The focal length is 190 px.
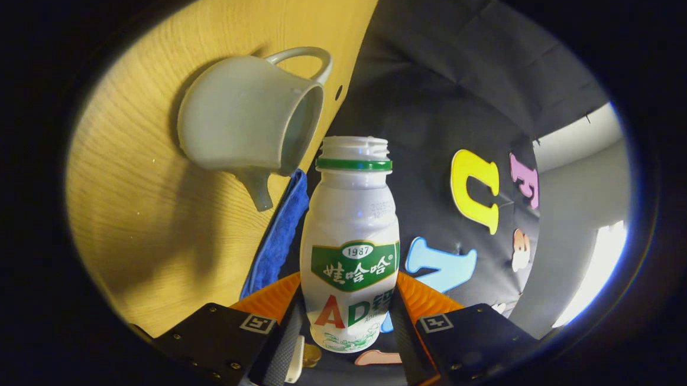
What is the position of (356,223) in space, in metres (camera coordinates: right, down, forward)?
(0.006, 0.016, 0.083)

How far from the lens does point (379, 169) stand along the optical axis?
0.285 ft

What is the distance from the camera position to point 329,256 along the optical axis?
8.3cm

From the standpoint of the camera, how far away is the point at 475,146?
1.998 ft

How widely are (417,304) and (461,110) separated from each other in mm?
792

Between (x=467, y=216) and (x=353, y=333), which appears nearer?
(x=353, y=333)

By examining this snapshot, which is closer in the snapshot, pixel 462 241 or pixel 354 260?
pixel 354 260

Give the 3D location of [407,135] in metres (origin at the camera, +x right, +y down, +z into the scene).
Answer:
(0.218, -0.225, 0.596)

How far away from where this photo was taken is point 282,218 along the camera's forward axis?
0.351 m

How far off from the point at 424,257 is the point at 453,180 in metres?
0.309

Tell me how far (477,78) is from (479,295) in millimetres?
1043

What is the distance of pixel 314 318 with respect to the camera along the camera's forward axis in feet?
0.327

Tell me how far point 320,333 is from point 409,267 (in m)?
0.429

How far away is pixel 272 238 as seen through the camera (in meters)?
0.341

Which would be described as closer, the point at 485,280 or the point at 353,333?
the point at 353,333

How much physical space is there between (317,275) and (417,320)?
0.193 ft

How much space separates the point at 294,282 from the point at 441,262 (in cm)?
51.3

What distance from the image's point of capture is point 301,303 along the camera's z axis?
101mm

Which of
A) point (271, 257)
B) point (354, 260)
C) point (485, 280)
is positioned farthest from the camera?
point (485, 280)

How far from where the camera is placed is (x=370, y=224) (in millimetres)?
84

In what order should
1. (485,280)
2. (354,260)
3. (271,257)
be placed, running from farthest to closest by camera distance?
1. (485,280)
2. (271,257)
3. (354,260)

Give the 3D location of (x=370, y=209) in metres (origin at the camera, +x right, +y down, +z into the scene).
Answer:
(0.012, 0.008, 0.085)

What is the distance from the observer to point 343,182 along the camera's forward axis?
0.086m
